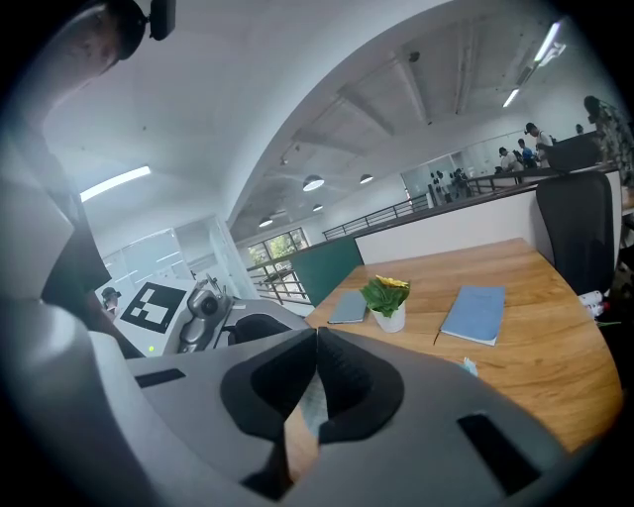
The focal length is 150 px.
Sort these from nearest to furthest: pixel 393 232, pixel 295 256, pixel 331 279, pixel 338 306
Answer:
pixel 338 306
pixel 393 232
pixel 331 279
pixel 295 256

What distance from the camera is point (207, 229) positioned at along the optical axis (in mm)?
3254

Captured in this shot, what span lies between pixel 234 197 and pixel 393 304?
8.983 feet

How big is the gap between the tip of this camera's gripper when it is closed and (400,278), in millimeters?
689

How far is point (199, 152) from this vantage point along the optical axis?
1834 millimetres

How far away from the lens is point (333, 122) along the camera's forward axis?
9.114 feet

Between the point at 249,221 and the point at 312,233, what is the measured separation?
243.3 cm

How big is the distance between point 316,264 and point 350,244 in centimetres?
37.3

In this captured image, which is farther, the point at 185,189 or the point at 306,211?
the point at 306,211

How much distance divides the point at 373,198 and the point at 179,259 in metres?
6.163

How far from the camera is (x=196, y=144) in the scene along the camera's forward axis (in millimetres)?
1634

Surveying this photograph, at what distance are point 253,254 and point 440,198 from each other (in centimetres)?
674.8

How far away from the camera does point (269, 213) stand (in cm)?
525.7

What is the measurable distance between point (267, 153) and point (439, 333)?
1.952 m

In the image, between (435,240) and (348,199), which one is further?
(348,199)

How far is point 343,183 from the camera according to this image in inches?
209.43

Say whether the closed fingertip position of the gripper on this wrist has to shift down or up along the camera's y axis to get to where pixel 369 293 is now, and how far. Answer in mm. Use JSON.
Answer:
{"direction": "down", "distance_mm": 67}

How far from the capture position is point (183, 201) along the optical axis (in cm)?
229.2

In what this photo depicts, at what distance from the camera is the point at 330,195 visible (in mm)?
5511

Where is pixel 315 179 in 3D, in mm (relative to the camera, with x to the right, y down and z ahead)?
(-44, -1609, 3033)

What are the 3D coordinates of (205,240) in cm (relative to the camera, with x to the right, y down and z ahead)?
(-302.5, -38.0, 348.7)

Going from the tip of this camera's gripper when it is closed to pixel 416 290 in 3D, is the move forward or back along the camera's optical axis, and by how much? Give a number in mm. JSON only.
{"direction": "forward", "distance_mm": 414}

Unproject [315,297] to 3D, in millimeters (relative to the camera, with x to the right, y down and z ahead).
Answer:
(-20, 420, 1412)

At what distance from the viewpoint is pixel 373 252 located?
96.8cm

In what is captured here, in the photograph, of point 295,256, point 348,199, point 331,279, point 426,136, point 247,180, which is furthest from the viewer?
point 348,199

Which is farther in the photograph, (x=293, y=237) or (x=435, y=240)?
(x=293, y=237)

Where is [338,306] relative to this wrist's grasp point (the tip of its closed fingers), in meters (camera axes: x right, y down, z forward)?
(0.103, 0.190, 0.562)
